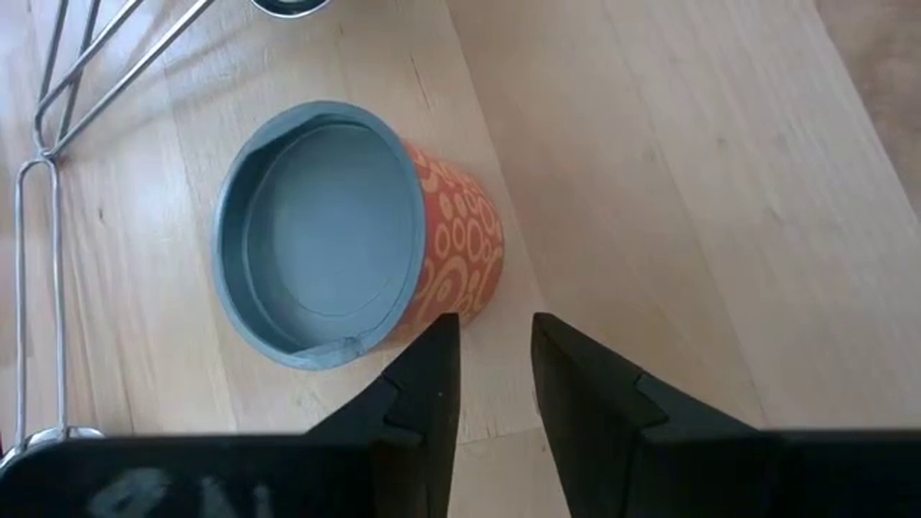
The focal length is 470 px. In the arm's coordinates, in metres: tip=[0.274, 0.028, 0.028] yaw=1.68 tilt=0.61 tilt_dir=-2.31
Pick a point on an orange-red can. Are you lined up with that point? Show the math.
Orange-red can: pixel (360, 236)
Spot straight below the gripper: (540, 329)
Gap right in the image: about -0.029 m
Gap up in the image: about 0.023 m
Image right, in the arm's axes = (cos(yaw), sin(yaw)) = (cos(1.68), sin(1.68)) = (-0.109, 0.994)
Image up, in the arm's axes = (-sin(yaw), cos(yaw)) = (-0.994, -0.109)
Move = gap right * image right + gap up * image up = -0.029 * (-0.109, 0.994) + 0.023 * (-0.994, -0.109) = (-0.020, -0.031) m
New position = tip + move = (0.274, 0.028) + (-0.020, -0.031) = (0.254, -0.003) m
Length of the move = sqrt((-0.020)^2 + (-0.031)^2) = 0.037 m
Lined up (within 0.02 m)? 0.037 >= 0.02, so no
